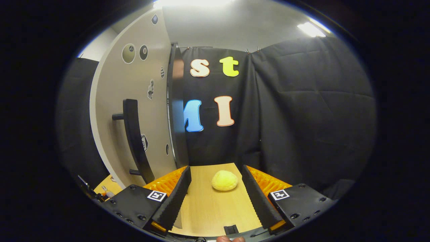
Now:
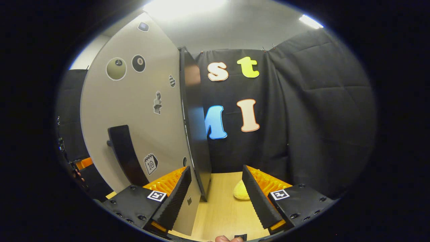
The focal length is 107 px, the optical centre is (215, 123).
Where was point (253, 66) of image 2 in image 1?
[234, 65]
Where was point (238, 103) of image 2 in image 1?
[215, 99]
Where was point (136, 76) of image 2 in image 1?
[140, 63]
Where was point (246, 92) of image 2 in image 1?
[224, 90]
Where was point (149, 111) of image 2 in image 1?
[145, 95]
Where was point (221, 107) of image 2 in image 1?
[199, 102]
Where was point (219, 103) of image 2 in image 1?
[198, 97]
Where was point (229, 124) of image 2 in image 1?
[205, 118]
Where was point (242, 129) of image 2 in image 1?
[218, 123]
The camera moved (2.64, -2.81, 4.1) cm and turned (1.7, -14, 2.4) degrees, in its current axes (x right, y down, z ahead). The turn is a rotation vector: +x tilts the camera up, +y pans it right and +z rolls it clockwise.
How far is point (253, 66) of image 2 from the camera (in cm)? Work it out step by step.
Same point in image 1: (234, 65)
Lens distortion: too large to triangulate
Estimated depth ≈ 84.9 cm
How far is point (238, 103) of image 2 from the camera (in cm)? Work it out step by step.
Same point in image 1: (215, 99)
Lens distortion: small
With the camera's turn undone = (215, 99) rotated by (-1.7, 14, -2.4) degrees = (241, 101)
Shift in x = 241 - 238 = 3 px, too small to triangulate
Estimated depth ≈ 86.8 cm
